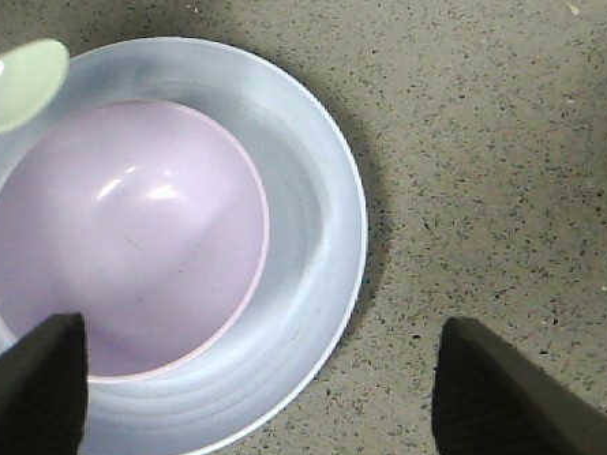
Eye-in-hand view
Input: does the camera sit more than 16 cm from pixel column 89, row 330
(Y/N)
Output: Y
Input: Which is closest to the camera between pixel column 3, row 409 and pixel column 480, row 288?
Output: pixel column 3, row 409
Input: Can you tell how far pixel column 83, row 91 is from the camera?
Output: 36.9 cm
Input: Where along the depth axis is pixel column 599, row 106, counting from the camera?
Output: 36.7 cm
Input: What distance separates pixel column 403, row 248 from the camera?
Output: 34.5 cm
